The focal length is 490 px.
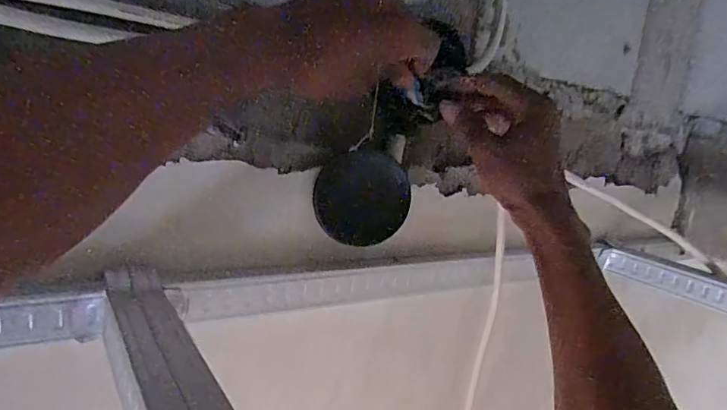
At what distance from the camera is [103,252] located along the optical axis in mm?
313

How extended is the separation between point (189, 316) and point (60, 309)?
0.08m

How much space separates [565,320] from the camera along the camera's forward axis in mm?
317

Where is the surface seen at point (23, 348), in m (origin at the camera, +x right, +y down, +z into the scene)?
(-0.210, 0.088, 0.292)

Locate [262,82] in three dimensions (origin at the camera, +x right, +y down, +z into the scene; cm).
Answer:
(-7.5, -9.1, 36.6)

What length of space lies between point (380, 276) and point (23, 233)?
0.27 meters

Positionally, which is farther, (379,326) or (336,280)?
(379,326)

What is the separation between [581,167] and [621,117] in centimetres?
10.1

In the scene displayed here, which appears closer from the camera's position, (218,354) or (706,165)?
(218,354)

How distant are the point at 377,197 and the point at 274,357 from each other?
15.8 centimetres

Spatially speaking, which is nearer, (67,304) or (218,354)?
(67,304)

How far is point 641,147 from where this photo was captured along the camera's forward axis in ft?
2.25

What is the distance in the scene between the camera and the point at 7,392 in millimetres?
299

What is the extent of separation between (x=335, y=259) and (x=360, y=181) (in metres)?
0.07

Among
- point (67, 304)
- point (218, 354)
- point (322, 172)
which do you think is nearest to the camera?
point (67, 304)

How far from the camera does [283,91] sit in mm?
373

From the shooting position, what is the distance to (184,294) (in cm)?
34.1

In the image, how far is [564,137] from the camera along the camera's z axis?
58.3 cm

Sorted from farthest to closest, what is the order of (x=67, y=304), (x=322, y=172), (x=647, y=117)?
1. (x=647, y=117)
2. (x=322, y=172)
3. (x=67, y=304)

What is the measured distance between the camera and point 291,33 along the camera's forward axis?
370 millimetres

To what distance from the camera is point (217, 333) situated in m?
0.36

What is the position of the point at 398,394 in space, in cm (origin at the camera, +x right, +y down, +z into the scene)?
(3.7, 20.2, 51.1)

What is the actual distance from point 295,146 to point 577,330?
24.0 cm
